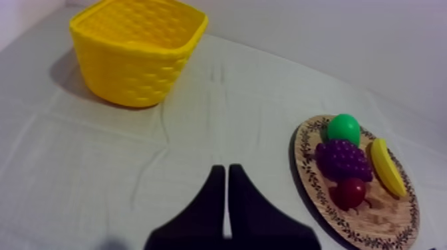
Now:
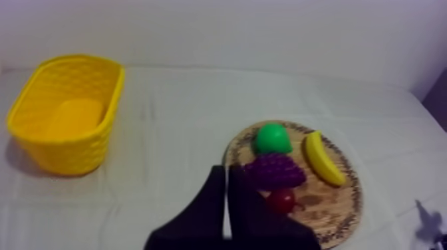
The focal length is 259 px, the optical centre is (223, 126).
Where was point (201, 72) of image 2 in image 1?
[275, 59]
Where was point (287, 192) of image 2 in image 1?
[359, 183]
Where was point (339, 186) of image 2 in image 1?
[399, 198]
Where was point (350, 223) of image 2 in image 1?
[408, 236]
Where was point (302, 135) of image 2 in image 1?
[368, 140]
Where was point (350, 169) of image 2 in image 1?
[409, 184]
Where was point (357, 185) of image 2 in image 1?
[415, 202]
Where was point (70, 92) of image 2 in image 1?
[141, 33]
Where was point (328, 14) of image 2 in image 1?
[403, 34]
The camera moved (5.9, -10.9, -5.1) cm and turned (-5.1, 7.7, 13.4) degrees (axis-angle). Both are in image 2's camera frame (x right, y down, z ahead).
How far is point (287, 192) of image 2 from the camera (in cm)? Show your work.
Match in image 1: (359, 183)
Lens distortion: too large to triangulate
Depth by eye ≈ 43.7 cm
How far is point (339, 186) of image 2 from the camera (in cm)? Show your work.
Match in image 1: (399, 198)
Lens distortion: too large to triangulate
Depth by eye ≈ 53.3 cm
